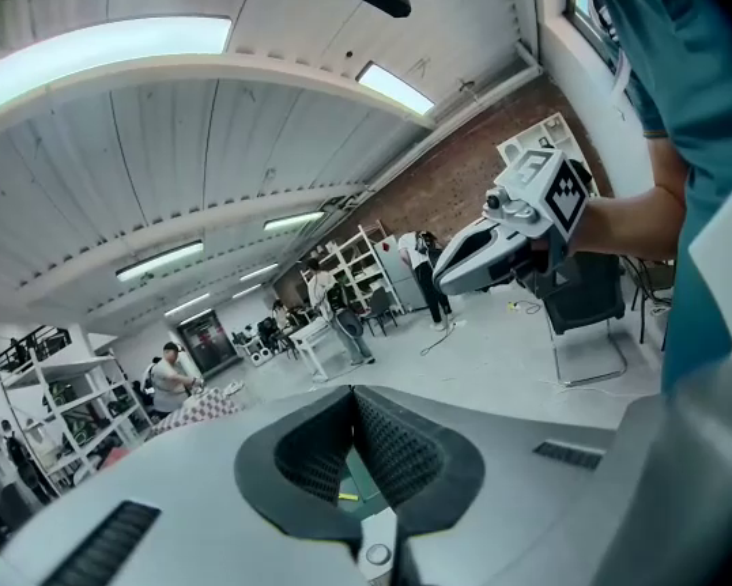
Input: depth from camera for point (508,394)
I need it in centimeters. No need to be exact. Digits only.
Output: 178
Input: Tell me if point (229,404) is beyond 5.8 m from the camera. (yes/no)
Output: No.
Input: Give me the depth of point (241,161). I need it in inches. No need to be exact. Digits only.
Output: 97
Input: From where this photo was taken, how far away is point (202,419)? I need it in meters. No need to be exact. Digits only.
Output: 2.31
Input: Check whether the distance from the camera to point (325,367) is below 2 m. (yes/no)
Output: No.
